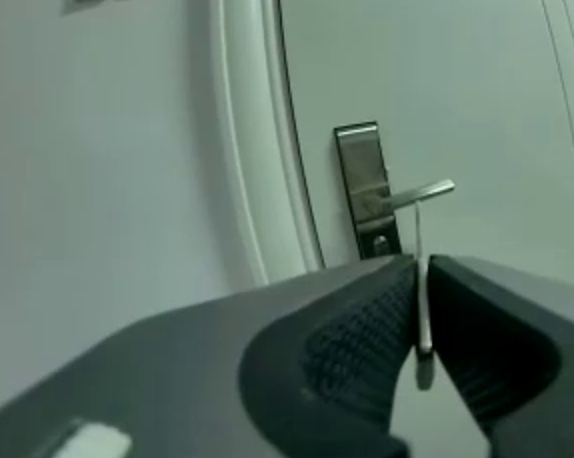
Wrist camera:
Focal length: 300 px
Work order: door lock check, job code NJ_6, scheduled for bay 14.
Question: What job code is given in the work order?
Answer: The job code is NJ_6.

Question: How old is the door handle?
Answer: The photo can't tell us how old the door handle is.

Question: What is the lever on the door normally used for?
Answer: It is normally pressed down to unlatch the door so it can be opened.

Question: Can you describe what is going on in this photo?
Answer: A dark gripper is holding a thin metal object between its two fingers in front of a pale closed door. The door has a metal lever handle on a long plate, and there is a light frame and a plain wall to the left.

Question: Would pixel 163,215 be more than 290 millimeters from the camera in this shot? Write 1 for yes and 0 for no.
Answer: 1

